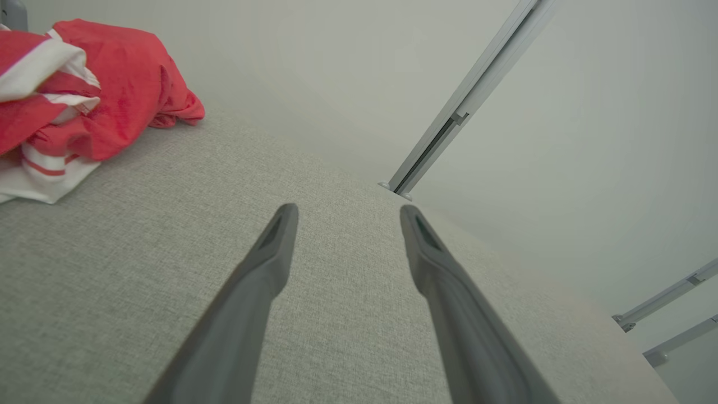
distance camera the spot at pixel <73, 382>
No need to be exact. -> About 0.12 m
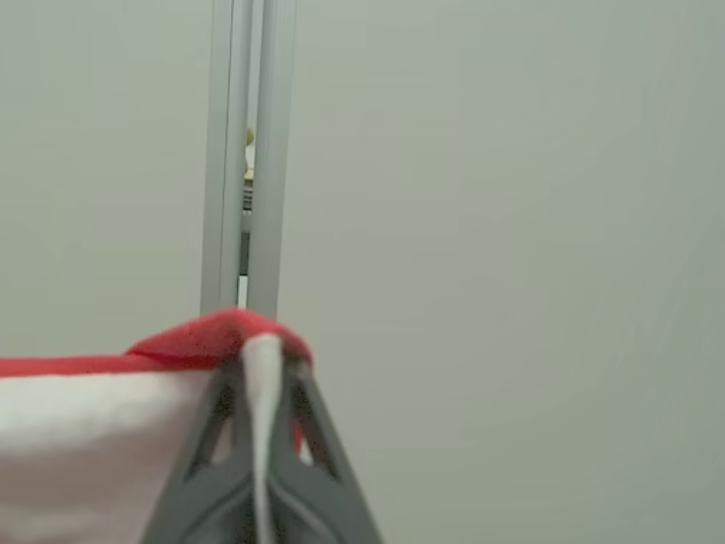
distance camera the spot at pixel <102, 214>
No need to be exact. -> About 0.69 m
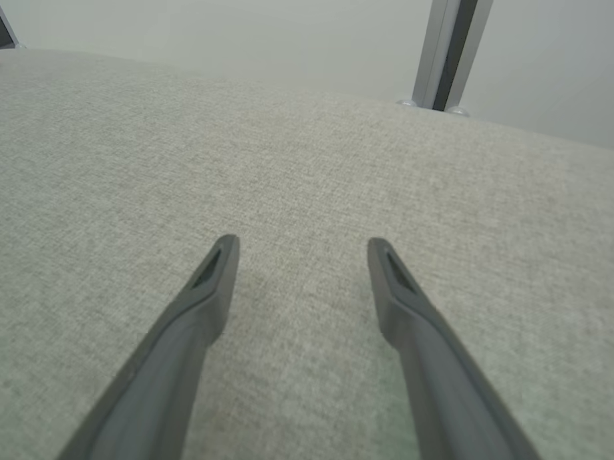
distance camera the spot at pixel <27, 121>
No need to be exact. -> About 0.21 m
